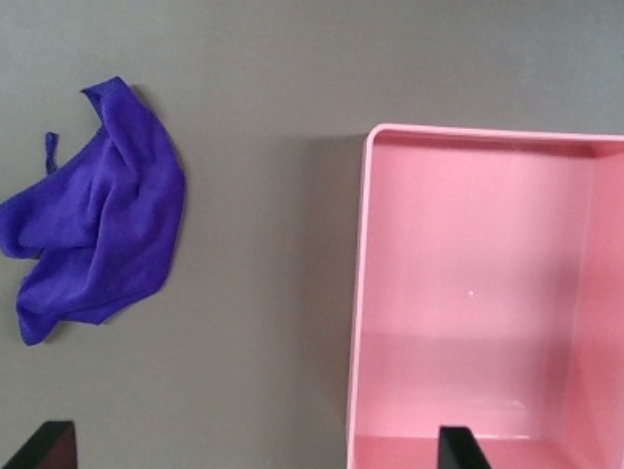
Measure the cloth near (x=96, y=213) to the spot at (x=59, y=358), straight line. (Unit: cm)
roughly 16.0 centimeters
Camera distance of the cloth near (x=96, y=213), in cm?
roughly 53.7 centimeters
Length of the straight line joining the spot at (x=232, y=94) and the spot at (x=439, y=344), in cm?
roughly 30.8 centimeters
